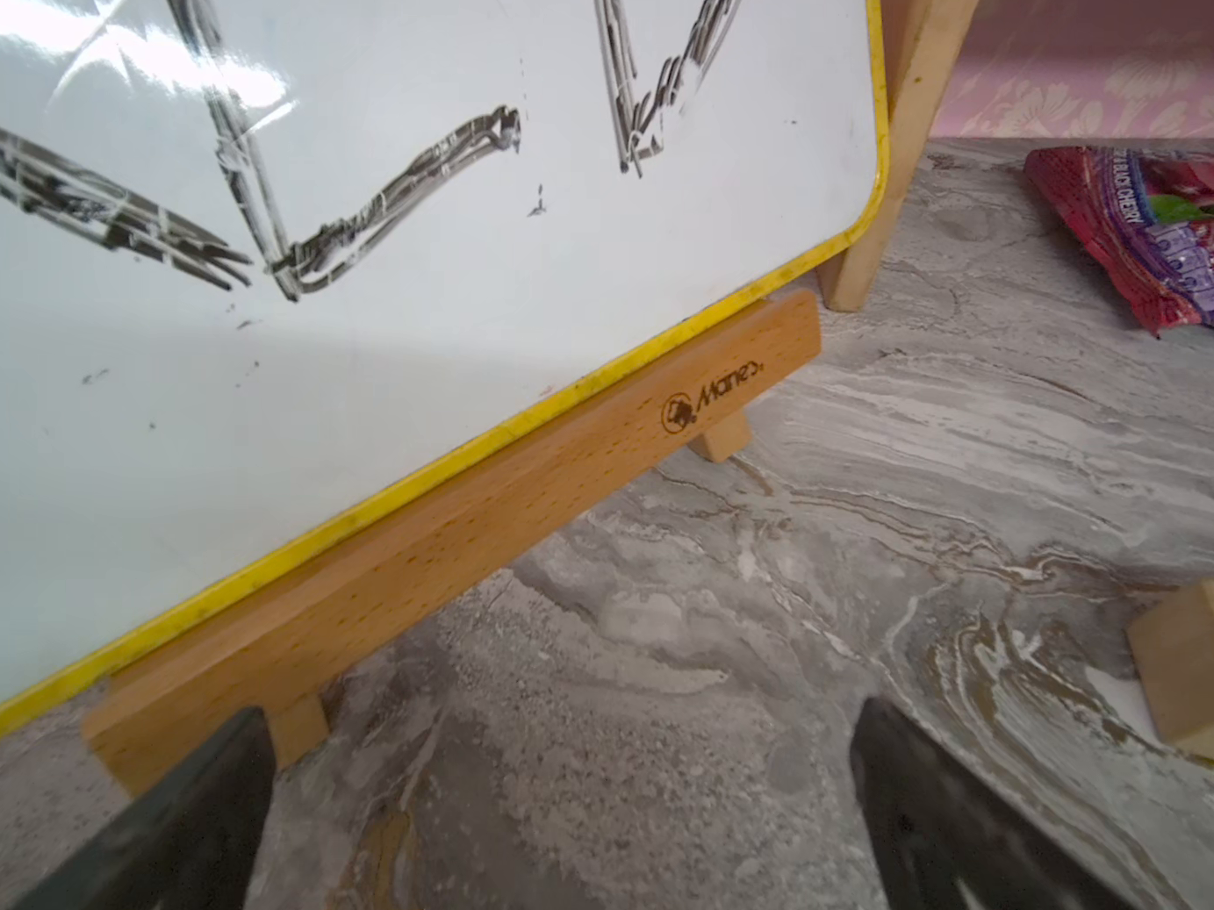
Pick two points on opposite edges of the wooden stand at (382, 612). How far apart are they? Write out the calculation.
Real span ≈ 17.7 cm
Edge pixels: (112, 771), (796, 369)
Apparent span = √((796 - 112)² + (771 - 369)²) = 793 px
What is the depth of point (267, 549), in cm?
12.9
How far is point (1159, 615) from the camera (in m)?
0.154
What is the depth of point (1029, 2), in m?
0.345
